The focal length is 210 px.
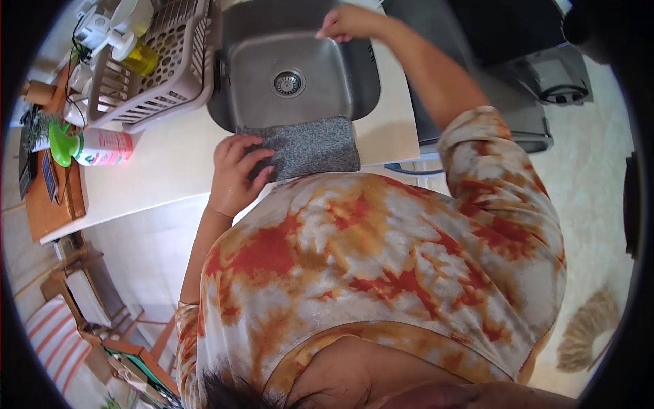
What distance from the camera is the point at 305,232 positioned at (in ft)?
0.643

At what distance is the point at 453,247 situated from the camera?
0.462ft

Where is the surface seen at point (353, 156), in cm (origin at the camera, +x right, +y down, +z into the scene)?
(6.3, -9.5, 40.3)

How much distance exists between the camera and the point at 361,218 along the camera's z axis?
0.176 meters

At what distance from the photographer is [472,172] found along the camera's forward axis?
18.1 cm

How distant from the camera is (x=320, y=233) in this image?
187mm

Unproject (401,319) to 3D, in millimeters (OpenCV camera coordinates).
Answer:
(57, 80, 123)

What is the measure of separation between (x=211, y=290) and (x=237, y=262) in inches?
1.77

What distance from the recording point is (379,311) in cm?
13.3

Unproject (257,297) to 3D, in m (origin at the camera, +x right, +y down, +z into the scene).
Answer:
(-0.055, 0.079, 0.162)

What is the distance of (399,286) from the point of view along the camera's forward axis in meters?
0.137

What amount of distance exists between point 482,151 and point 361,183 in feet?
0.486

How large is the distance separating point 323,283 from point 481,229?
0.143 metres

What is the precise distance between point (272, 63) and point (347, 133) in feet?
1.258

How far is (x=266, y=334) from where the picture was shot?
0.141 metres

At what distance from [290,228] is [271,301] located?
0.076 m

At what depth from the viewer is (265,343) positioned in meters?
0.135
